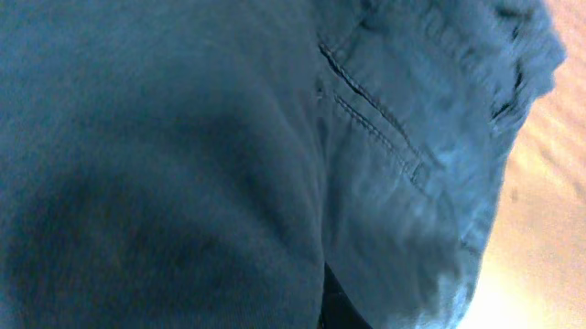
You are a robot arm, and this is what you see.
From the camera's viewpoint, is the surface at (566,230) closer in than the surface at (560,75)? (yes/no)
No.

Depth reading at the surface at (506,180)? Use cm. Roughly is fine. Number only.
22

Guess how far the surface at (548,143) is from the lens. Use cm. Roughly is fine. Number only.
21

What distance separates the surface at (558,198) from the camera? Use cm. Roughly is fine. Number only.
23

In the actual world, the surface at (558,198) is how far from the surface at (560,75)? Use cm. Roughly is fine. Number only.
10

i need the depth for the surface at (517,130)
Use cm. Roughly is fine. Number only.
21

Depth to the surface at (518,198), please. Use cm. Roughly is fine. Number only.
23

